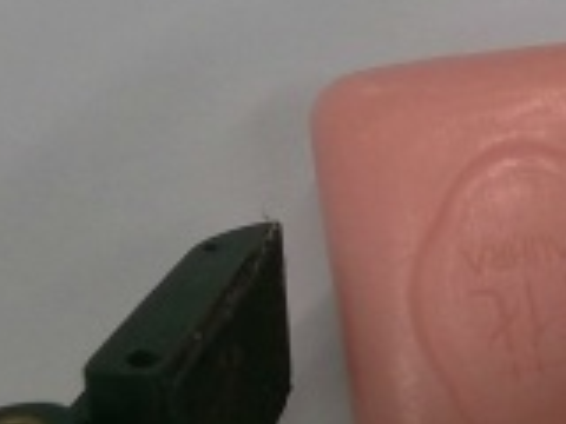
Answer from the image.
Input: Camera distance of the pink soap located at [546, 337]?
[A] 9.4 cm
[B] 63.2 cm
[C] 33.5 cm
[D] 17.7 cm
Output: A
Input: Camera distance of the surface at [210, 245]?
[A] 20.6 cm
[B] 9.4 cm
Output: B
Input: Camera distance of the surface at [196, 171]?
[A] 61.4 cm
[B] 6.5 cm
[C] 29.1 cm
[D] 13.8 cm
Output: D
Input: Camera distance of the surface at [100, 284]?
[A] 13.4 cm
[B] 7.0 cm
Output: A
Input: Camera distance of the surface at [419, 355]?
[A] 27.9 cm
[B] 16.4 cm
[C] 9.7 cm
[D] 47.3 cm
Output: C
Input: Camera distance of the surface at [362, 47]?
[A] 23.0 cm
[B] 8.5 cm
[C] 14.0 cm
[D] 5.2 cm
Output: C
